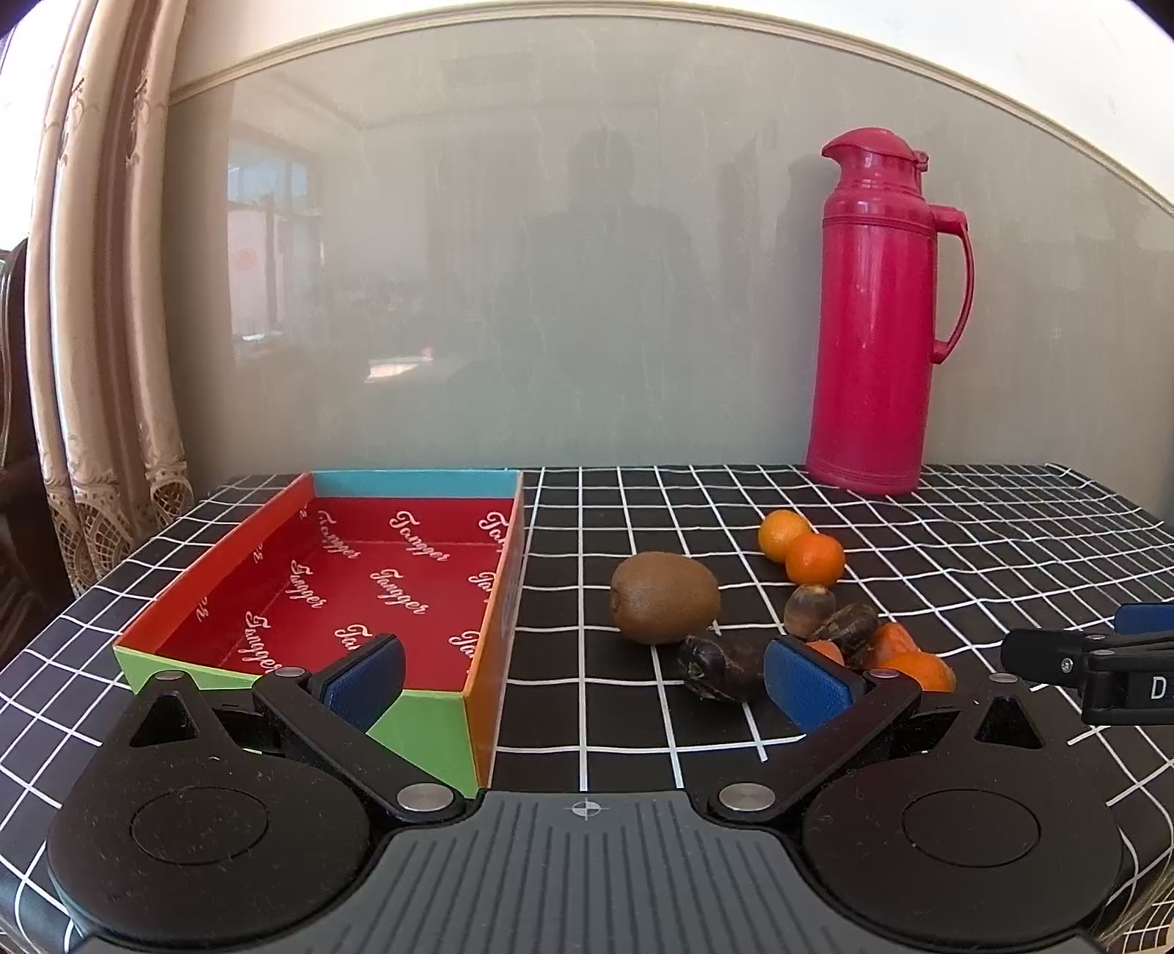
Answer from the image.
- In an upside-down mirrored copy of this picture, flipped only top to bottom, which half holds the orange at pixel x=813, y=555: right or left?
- right
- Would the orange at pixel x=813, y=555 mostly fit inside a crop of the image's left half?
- no
